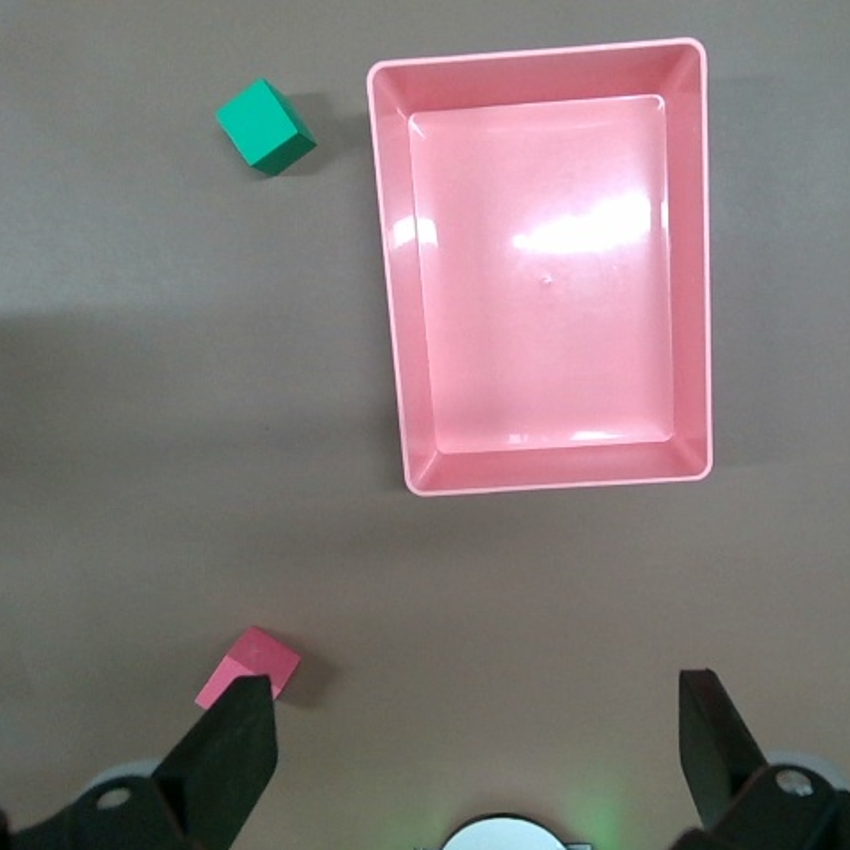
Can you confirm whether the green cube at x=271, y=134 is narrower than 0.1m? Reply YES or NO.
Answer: YES.
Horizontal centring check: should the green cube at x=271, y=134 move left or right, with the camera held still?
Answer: Right.
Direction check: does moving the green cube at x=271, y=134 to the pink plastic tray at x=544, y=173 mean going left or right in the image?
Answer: Right.
